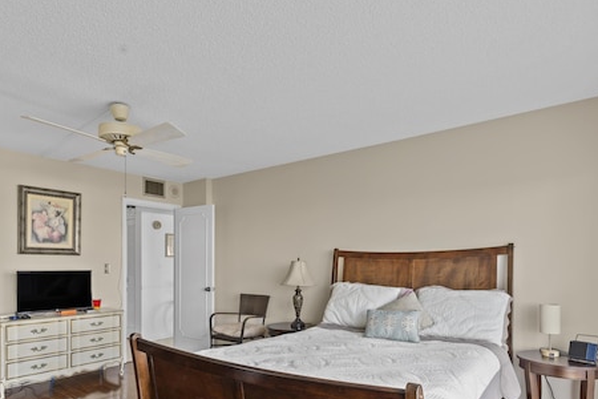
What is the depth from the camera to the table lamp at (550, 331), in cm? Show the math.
Opposite edges: (550, 304), (550, 358)
Physical size across the view: about 39.4 cm
Size in the image = 358 - 304 = 54 px
Focal length: about 410 px
Distance from the camera = focal length * physical size / size in the image = 410 * 39.4 / 54 = 299.1 cm
